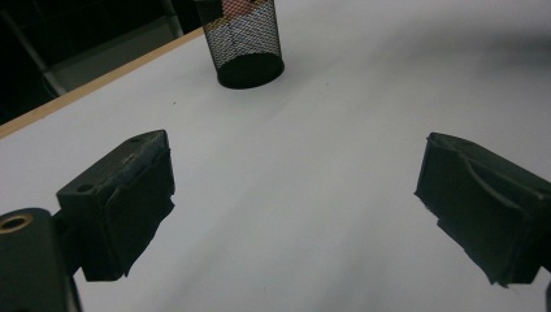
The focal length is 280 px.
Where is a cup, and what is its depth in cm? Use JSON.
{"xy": [248, 44], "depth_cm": 29.5}
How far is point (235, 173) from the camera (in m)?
0.225
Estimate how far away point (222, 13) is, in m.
0.274
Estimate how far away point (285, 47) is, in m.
0.394
